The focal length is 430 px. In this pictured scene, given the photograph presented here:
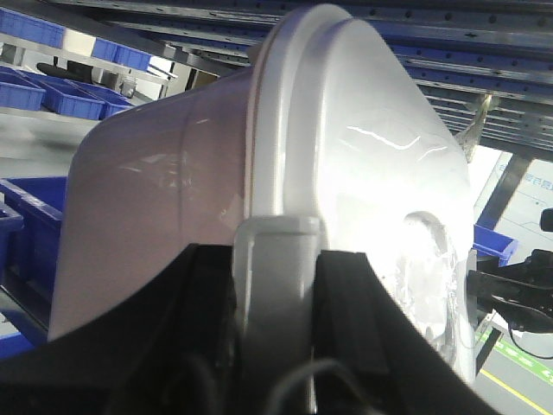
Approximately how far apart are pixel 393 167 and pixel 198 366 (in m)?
0.132

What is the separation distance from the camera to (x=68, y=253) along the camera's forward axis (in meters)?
0.222

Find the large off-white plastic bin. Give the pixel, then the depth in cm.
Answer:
(363, 156), 15.4 cm

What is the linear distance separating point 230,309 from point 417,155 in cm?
14.5

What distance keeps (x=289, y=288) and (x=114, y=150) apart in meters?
0.133

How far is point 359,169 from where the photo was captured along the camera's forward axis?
0.490 ft

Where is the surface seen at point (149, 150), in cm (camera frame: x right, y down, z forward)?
(-4.9, -1.6, 18.0)

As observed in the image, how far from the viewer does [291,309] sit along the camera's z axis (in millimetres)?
96

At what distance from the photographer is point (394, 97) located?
0.587 feet

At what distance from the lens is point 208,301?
0.088 metres

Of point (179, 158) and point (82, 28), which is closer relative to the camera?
point (179, 158)

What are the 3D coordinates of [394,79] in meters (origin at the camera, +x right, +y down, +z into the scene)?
(0.053, -0.045, 0.179)

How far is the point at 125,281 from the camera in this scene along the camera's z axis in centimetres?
19.5

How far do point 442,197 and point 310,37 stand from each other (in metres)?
0.140

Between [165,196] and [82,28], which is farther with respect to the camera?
[82,28]

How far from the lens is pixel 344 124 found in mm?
140

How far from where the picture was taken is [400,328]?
79mm

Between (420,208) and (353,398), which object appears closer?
(353,398)
